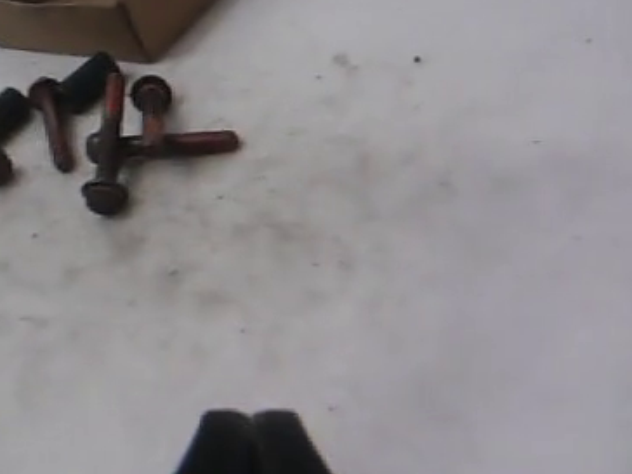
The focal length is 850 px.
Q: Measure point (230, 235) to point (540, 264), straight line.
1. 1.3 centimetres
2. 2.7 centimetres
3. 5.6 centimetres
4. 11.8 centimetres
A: 4. 11.8 centimetres
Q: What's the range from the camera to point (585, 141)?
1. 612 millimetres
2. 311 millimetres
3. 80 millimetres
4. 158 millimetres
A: 2. 311 millimetres
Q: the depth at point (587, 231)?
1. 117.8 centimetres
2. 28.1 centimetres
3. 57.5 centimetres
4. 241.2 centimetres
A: 2. 28.1 centimetres
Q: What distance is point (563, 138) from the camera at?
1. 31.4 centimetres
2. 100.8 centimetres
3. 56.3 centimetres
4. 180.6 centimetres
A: 1. 31.4 centimetres
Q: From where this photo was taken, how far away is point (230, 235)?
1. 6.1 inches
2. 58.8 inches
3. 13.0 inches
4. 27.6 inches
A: 3. 13.0 inches
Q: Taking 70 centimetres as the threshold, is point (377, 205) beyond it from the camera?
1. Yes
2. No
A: 2. No
